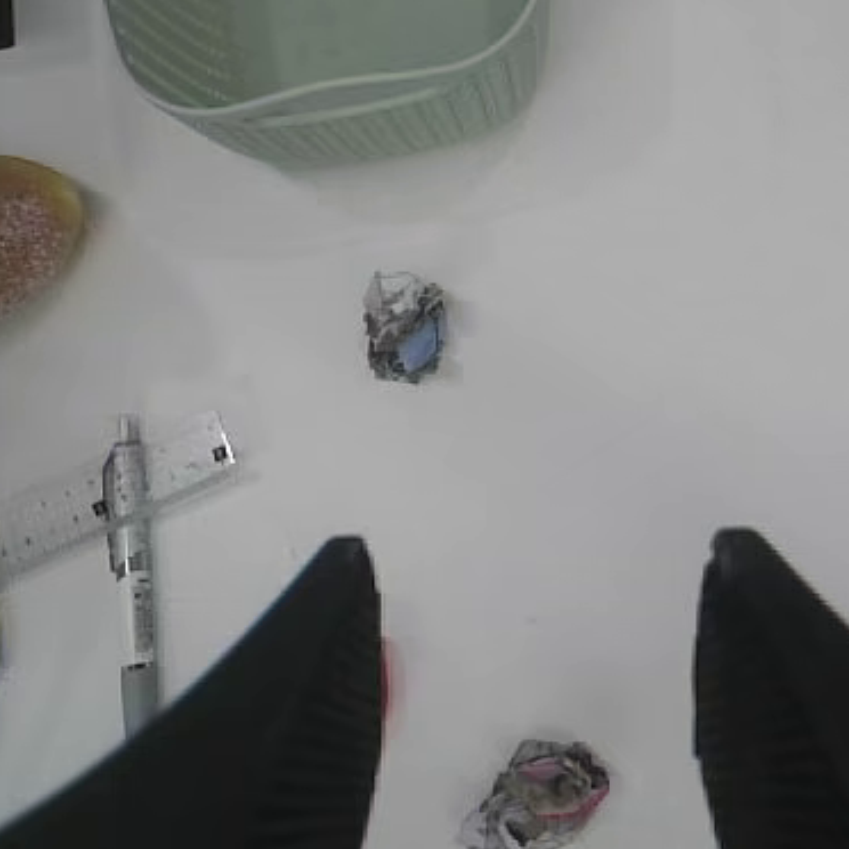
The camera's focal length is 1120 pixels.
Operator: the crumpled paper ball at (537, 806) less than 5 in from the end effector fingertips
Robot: Nope.
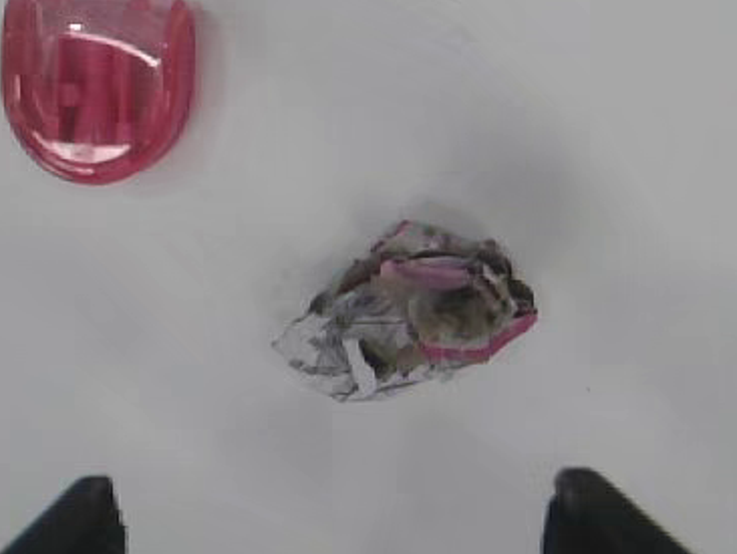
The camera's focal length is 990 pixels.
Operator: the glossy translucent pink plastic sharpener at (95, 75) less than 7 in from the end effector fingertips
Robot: Yep.
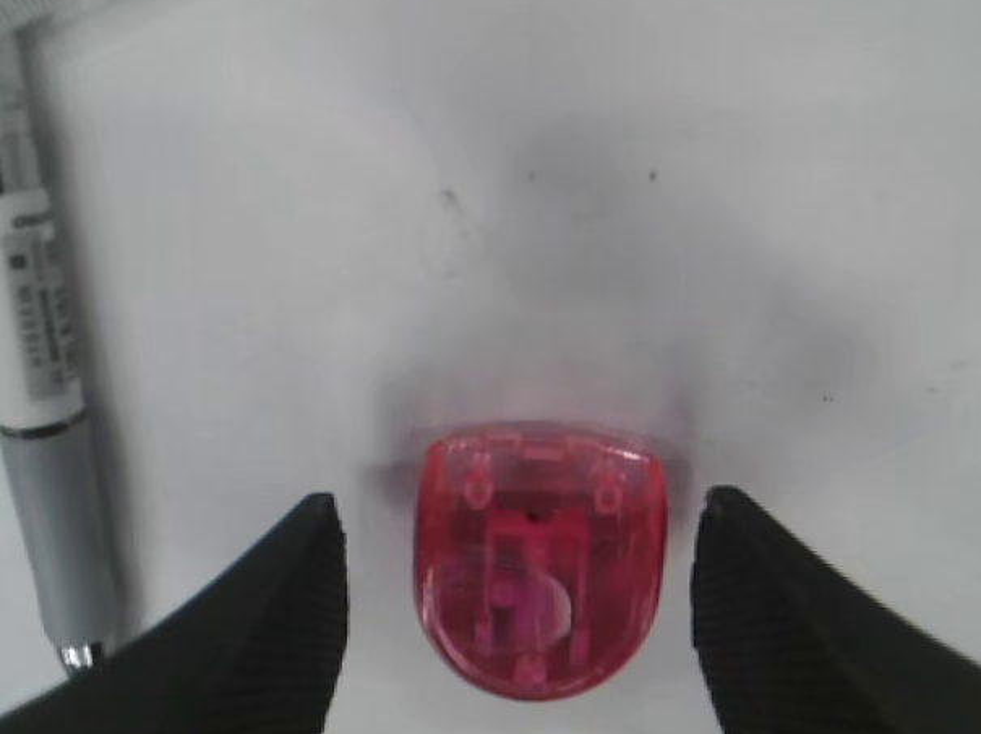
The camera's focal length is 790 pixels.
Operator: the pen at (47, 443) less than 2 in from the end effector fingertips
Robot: Nope.
